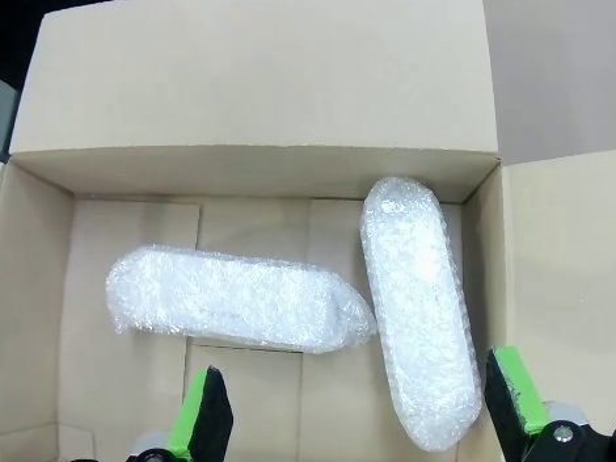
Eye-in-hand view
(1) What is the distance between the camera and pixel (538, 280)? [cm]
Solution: It's about 25 cm away.
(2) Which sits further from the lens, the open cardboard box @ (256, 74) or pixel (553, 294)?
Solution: I think the open cardboard box @ (256, 74).
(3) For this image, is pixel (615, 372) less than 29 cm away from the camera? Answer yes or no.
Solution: yes
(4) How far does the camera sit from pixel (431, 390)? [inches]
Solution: 11 in.
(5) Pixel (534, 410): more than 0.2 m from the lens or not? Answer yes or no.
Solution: no
